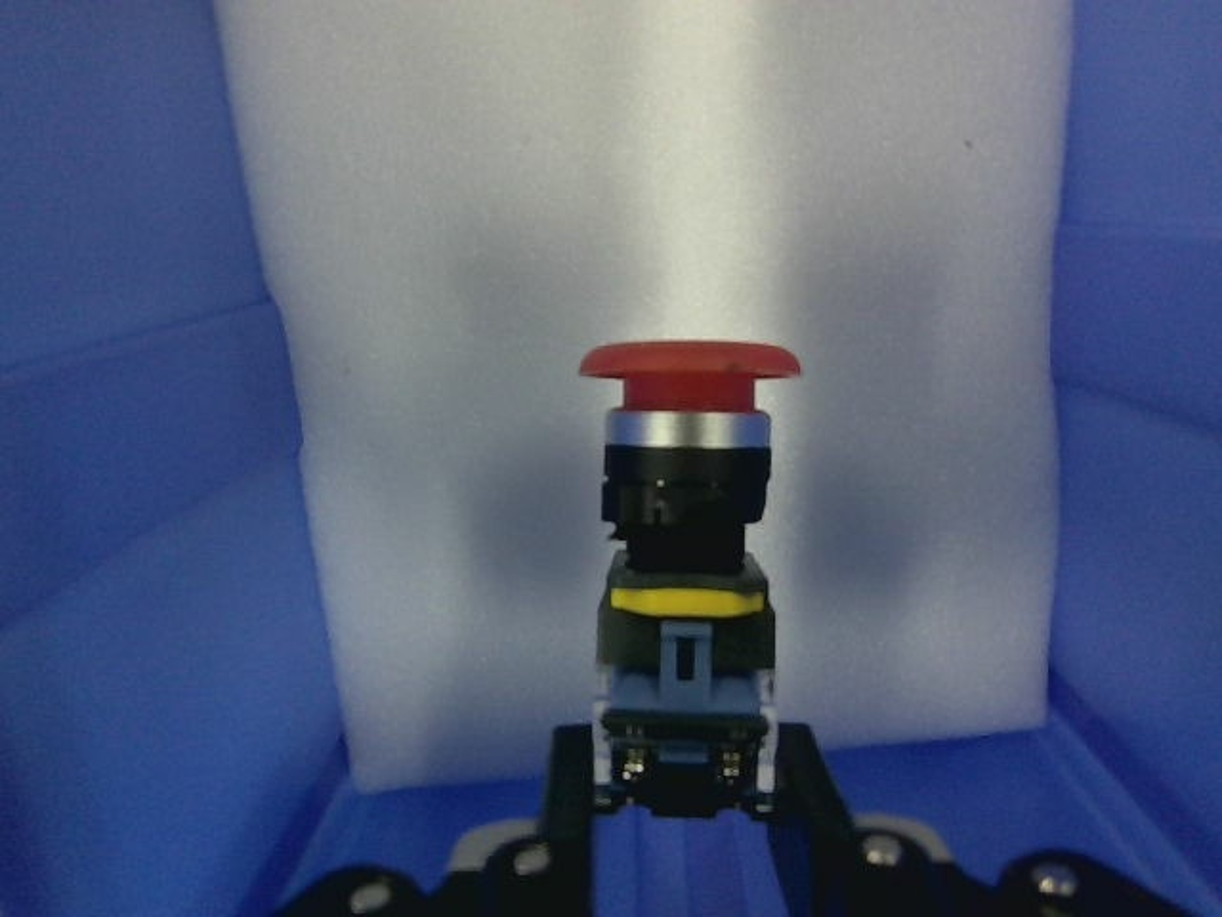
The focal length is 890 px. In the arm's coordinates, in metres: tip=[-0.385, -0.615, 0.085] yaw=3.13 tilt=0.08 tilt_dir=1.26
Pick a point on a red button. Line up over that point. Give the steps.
Red button: at (690, 478)
Where the gripper would land: (680, 778)
Offset right in the image ~ 0.001 m
Offset up in the image ~ 0.057 m
Image right, in the arm's axes = (cos(yaw), sin(yaw)) = (cos(3.13), sin(3.13)) = (-1.000, 0.012)
Image up, in the arm's axes = (-sin(yaw), cos(yaw)) = (-0.012, -1.000)
Move = offset right * image right + offset up * image up = 0.001 * (-1.000, 0.012) + 0.057 * (-0.012, -1.000) = (-0.002, -0.057) m
Target = tip + move = (-0.385, -0.615) + (-0.002, -0.057) = (-0.387, -0.672) m
Length of the move = sqrt((-0.002)**2 + (-0.057)**2) = 0.057 m
Lined up already (within 0.02 m)? 0.057 >= 0.02, so no
